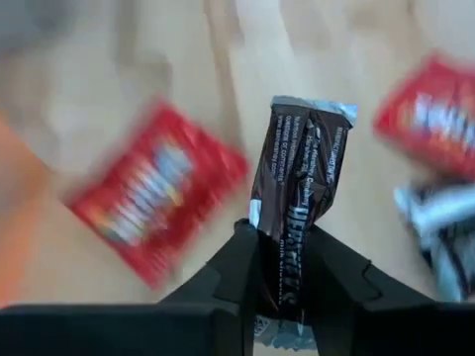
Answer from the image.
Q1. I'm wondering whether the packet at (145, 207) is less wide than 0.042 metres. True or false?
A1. false

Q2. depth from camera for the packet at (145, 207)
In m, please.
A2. around 0.171 metres

